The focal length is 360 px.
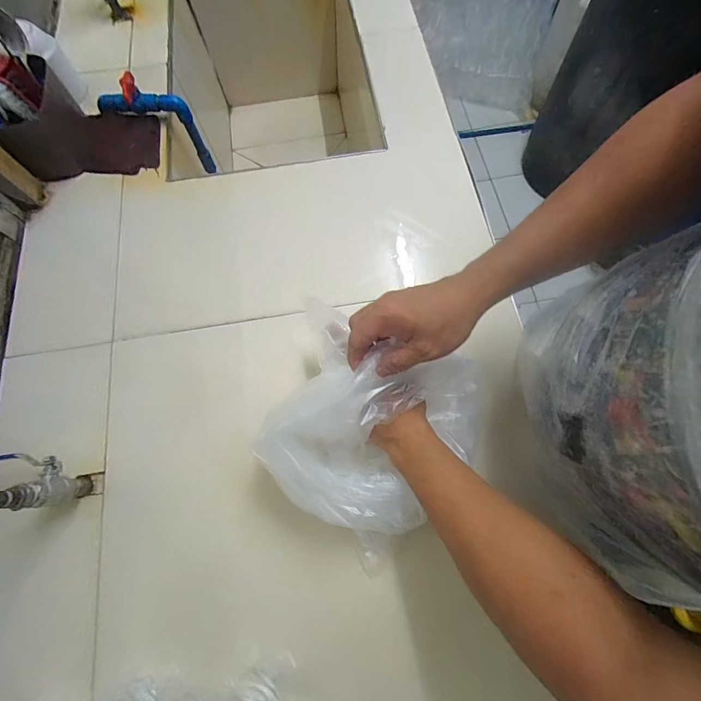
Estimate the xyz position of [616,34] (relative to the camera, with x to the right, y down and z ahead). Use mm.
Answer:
(899, -1068, 1227)

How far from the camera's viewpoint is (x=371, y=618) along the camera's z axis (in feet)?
1.59

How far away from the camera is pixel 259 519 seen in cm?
54.5

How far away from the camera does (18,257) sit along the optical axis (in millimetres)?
618

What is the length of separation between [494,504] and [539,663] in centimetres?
10.2

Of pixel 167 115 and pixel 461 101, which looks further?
pixel 461 101

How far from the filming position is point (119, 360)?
0.53 m

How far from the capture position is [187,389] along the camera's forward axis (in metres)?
0.55

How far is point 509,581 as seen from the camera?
0.855 feet

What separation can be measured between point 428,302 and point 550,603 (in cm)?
23.7

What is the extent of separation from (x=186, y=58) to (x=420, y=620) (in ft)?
5.02

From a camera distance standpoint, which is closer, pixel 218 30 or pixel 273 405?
pixel 273 405

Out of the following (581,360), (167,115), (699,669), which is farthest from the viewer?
(167,115)

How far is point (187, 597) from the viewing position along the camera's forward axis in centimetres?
46.2

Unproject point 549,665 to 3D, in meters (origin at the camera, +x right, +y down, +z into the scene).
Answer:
(0.126, 0.199, 0.229)

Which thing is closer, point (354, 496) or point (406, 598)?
point (354, 496)

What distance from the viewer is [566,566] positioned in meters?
0.26

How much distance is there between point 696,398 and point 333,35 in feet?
4.55

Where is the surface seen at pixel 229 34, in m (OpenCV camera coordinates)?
(-0.366, -0.952, 1.094)

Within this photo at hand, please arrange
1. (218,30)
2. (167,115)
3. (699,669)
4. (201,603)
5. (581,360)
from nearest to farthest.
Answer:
(699,669)
(581,360)
(201,603)
(167,115)
(218,30)

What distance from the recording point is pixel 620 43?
4.118 feet

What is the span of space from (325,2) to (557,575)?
1410mm

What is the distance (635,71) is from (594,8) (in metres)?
0.34
